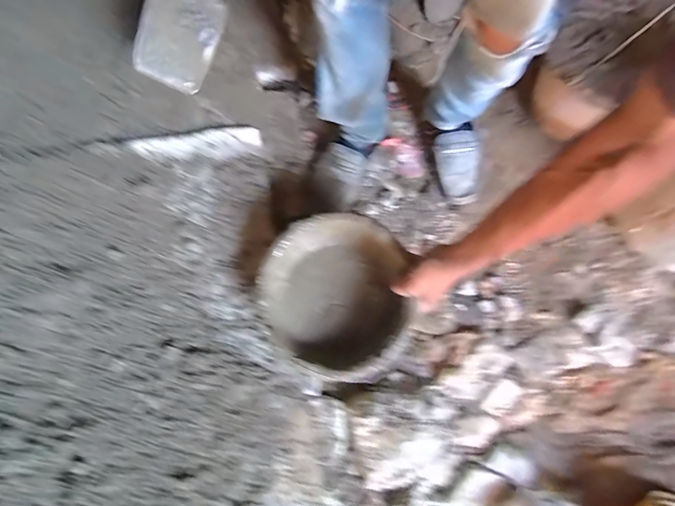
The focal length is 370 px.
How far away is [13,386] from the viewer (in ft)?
1.861

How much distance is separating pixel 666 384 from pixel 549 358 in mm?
234

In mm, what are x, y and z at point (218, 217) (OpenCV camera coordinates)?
(-231, -70, 716)

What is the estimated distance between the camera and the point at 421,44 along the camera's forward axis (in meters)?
0.940

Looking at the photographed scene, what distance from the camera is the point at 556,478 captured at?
703 mm

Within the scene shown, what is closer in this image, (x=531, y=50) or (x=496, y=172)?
(x=531, y=50)

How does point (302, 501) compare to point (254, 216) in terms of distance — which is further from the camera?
point (254, 216)

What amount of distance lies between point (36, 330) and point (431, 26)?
105.1cm

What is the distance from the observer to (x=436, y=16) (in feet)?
3.017

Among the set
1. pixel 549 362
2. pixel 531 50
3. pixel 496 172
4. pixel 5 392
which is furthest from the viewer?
pixel 496 172

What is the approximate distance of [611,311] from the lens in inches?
29.55

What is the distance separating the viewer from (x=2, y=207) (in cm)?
60.9

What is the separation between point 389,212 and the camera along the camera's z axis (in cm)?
80.1

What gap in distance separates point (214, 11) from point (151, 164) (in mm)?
304

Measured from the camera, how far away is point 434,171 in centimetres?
83.1

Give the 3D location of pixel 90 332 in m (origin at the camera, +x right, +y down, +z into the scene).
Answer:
(-0.410, 0.132, 0.611)

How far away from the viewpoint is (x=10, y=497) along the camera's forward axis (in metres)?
0.521

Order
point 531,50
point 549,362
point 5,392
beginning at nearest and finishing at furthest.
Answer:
1. point 531,50
2. point 5,392
3. point 549,362

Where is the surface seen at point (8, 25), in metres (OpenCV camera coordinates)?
(-0.641, -0.444, 0.719)

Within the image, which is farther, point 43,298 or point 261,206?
point 261,206

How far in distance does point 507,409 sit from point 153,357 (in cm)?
66.0

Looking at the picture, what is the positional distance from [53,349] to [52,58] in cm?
56.5

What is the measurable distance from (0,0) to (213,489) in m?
0.999
